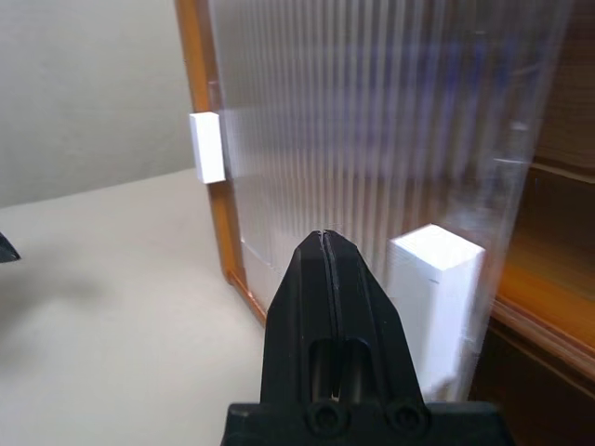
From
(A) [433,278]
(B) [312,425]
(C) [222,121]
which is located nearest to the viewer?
(B) [312,425]

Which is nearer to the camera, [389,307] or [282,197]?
[389,307]

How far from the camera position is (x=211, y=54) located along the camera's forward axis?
0.870ft

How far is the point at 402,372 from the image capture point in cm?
6.6

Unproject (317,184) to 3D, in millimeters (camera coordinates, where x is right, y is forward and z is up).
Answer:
(13, 191, 19)

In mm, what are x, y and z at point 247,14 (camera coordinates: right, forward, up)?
(-25, 208, 119)

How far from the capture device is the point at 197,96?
0.917 feet

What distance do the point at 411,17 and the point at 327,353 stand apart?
110 millimetres

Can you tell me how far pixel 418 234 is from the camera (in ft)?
0.403

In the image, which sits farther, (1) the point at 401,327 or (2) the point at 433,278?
(2) the point at 433,278

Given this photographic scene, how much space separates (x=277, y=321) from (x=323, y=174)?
120mm

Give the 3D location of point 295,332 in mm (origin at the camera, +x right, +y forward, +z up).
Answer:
(1, 71, -21)

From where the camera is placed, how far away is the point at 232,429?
0.196ft

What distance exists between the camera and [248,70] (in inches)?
8.63

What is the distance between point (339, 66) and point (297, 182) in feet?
0.240

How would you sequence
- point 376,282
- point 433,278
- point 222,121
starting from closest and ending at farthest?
point 376,282, point 433,278, point 222,121

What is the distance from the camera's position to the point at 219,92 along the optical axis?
26.5 cm

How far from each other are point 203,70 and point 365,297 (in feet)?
0.819

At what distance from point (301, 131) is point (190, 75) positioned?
5.27 inches

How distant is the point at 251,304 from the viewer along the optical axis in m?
0.343

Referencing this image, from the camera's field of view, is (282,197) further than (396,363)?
Yes

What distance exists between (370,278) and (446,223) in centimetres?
6.1

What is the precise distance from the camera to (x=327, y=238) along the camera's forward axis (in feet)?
0.317
